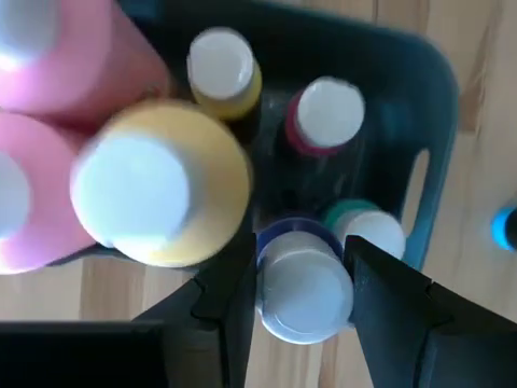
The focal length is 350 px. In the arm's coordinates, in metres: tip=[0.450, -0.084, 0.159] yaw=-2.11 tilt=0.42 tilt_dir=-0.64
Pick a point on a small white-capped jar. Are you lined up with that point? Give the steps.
Small white-capped jar: at (299, 282)
Spot straight below the gripper: (302, 257)
Offset right in the image ≈ -0.003 m
Offset up in the image ≈ -0.005 m
Image right, in the arm's axes = (cos(yaw), sin(yaw)) = (cos(-2.11), sin(-2.11)) = (-0.513, -0.858)
Image up, in the arm's axes = (-sin(yaw), cos(yaw)) = (0.858, -0.513)
Move = offset right × image right + offset up × image up = -0.003 × (-0.513, -0.858) + (-0.005) × (0.858, -0.513) = (-0.003, 0.005) m
New position = tip + move = (0.450, -0.084) + (-0.003, 0.005) = (0.447, -0.079) m
Distance to move = √((-0.003)² + 0.005²) = 0.006 m
Lined up (within 0.02 m)? 0.006 < 0.02, so yes
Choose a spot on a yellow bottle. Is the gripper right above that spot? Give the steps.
Yellow bottle: at (156, 184)
Spot straight below the gripper: (302, 257)
Offset right in the image ≈ -0.037 m
Offset up in the image ≈ 0.020 m
Image right, in the arm's axes = (cos(yaw), sin(yaw)) = (cos(-2.11), sin(-2.11)) = (-0.513, -0.858)
Image up, in the arm's axes = (-sin(yaw), cos(yaw)) = (0.858, -0.513)
Move = offset right × image right + offset up × image up = -0.037 × (-0.513, -0.858) + 0.020 × (0.858, -0.513) = (0.036, 0.021) m
New position = tip + move = (0.450, -0.084) + (0.036, 0.021) = (0.486, -0.063) m
Distance to move = √(0.036² + 0.021²) = 0.042 m
Lined up (within 0.02 m)? 0.042 ≥ 0.02, so no
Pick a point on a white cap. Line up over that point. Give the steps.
White cap: at (270, 293)
Spot straight below the gripper: (302, 257)
Offset right in the image ≈ -0.011 m
Offset up in the image ≈ -0.008 m
Image right, in the arm's axes = (cos(yaw), sin(yaw)) = (cos(-2.11), sin(-2.11)) = (-0.513, -0.858)
Image up, in the arm's axes = (-sin(yaw), cos(yaw)) = (0.858, -0.513)
Move = offset right × image right + offset up × image up = -0.011 × (-0.513, -0.858) + (-0.008) × (0.858, -0.513) = (-0.001, 0.014) m
New position = tip + move = (0.450, -0.084) + (-0.001, 0.014) = (0.449, -0.070) m
Distance to move = √((-0.001)² + 0.014²) = 0.014 m
Lined up to begin with (within 0.02 m)? 0.014 < 0.02, so yes
